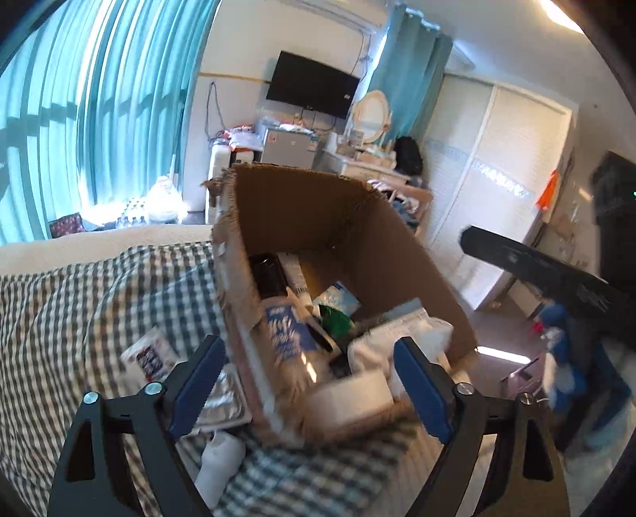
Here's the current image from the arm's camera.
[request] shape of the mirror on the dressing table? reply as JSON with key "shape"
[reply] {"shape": "oval"}
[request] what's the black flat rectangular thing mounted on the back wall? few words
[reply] a wall-mounted TV
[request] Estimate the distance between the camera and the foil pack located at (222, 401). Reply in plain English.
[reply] 24.0 centimeters, roughly.
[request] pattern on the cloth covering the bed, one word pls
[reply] checkered
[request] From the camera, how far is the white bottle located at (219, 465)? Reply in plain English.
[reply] It's about 19.6 centimeters away.
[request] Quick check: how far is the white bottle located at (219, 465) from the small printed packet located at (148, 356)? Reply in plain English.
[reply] My estimate is 15.4 centimeters.
